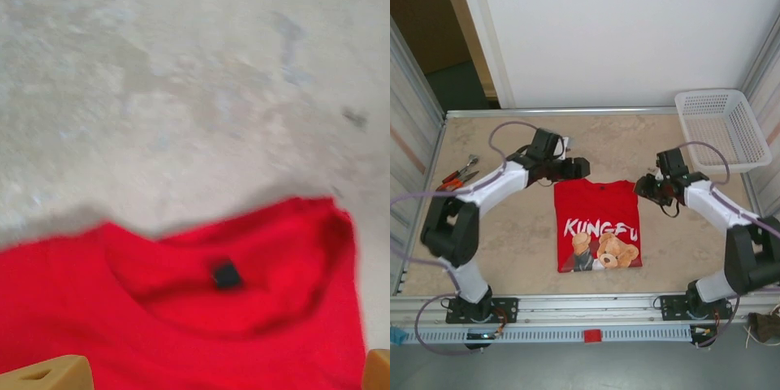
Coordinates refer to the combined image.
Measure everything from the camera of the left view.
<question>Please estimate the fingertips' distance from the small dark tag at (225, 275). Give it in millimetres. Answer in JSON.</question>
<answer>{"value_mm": 125}</answer>
